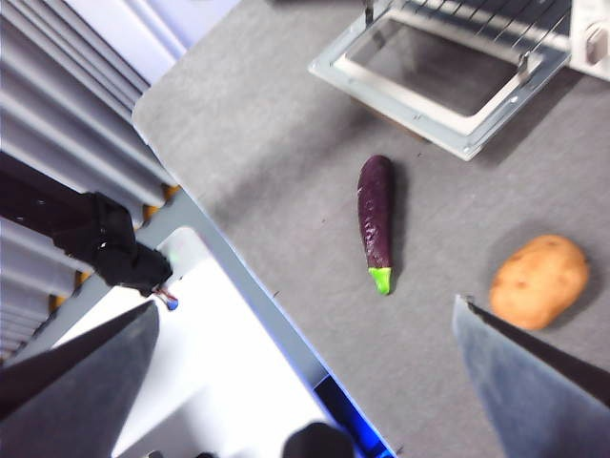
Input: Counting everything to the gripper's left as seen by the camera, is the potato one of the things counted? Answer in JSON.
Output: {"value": "no"}
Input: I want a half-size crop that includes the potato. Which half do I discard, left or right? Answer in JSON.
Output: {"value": "left"}
